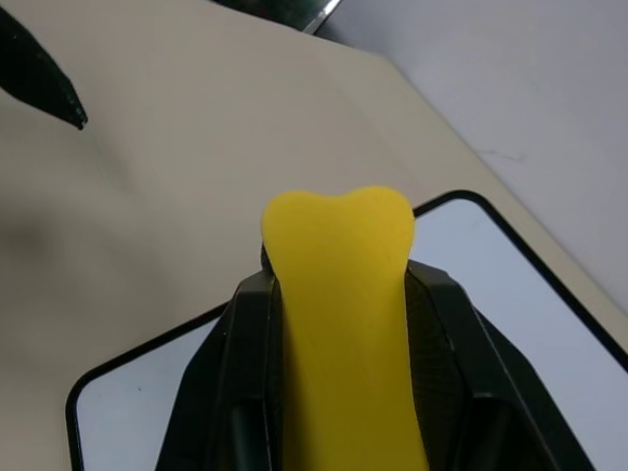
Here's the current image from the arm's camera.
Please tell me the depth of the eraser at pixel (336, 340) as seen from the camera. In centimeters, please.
8.6

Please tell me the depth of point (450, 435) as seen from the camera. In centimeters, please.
6.6

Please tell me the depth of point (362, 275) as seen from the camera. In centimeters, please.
9.2

